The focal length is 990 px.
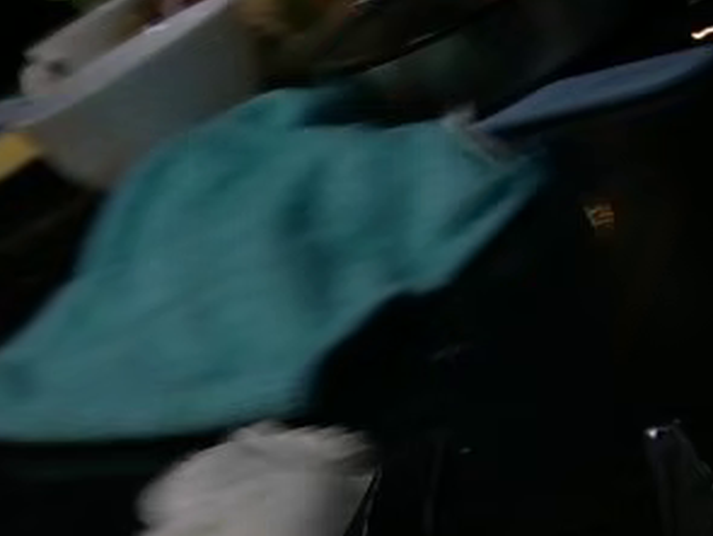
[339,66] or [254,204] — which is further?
[339,66]

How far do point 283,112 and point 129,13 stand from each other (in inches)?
9.95

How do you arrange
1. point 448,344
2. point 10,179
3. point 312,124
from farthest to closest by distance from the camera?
point 10,179 → point 312,124 → point 448,344

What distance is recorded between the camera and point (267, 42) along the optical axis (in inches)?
22.50

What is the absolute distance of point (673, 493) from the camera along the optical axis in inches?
3.88

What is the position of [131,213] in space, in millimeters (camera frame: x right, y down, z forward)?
(-80, -19, 366)

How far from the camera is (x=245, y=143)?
377 mm

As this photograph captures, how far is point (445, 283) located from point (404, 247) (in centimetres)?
2.3

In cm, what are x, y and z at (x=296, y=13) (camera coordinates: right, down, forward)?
(-3.3, -14.3, 57.2)

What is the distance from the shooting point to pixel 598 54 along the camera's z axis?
355mm

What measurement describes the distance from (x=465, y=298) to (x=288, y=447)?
73mm

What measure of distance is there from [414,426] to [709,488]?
0.426 feet

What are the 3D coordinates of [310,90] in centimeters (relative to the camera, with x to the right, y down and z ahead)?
(-1.8, -7.3, 41.8)

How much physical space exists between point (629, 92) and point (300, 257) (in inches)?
4.70

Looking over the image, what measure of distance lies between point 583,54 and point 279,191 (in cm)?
13.1

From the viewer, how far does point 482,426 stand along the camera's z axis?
0.664ft

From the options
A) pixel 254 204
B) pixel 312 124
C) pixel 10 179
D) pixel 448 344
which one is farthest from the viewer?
pixel 10 179

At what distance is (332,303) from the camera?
0.874 ft

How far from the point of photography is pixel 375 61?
15.28 inches

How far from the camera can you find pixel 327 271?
0.916ft

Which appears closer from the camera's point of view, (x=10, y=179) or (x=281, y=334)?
(x=281, y=334)

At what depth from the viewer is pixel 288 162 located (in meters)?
0.327

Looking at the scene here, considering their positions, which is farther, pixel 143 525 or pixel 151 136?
pixel 151 136
